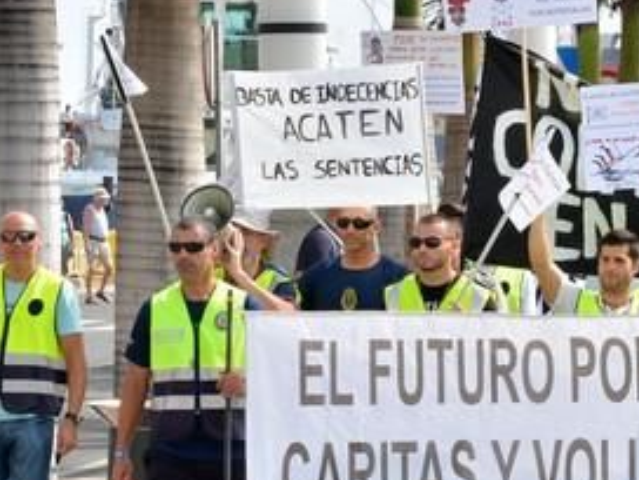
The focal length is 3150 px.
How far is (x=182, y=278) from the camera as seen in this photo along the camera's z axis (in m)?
12.0

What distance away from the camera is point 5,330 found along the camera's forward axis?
12800 millimetres

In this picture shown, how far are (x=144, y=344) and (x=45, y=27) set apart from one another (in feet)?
17.2

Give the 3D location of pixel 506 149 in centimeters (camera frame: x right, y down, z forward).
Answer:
(86, -42, 1453)

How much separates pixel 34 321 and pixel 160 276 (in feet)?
15.8

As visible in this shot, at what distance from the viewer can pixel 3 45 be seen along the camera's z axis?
1680 cm

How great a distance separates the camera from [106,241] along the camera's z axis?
2250 inches

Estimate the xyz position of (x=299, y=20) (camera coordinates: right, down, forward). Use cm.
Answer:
(-12, -130, 1869)

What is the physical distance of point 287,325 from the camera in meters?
11.7

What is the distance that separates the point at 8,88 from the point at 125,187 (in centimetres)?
134

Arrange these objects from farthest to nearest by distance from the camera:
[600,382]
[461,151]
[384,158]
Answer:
[461,151], [384,158], [600,382]

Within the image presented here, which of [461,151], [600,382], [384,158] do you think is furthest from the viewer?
[461,151]

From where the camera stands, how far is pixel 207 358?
11869 mm

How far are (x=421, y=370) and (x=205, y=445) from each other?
0.86 m

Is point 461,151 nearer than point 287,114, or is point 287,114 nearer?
point 287,114

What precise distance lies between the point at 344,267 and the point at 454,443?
171 centimetres

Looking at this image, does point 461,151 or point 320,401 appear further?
point 461,151

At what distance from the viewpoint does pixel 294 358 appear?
11703 mm

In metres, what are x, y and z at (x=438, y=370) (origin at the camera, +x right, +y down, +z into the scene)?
(0.44, 0.48, 11.72)

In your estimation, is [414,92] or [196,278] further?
[414,92]

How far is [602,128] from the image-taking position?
44.5 ft

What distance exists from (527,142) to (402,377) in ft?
8.35

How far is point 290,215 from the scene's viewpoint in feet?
70.1
